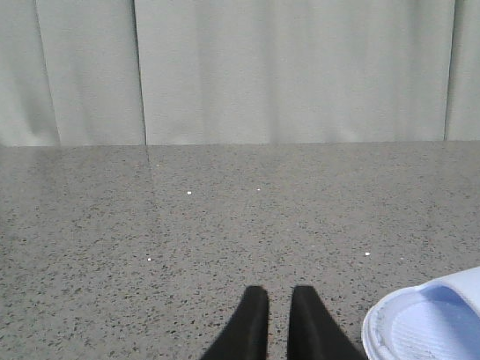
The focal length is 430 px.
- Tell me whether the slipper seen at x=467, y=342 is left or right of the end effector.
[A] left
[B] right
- [B] right
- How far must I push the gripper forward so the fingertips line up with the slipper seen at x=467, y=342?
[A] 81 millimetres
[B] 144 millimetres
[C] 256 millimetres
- [A] 81 millimetres
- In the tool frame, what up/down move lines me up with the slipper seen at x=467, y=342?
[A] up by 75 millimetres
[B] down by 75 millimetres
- [B] down by 75 millimetres
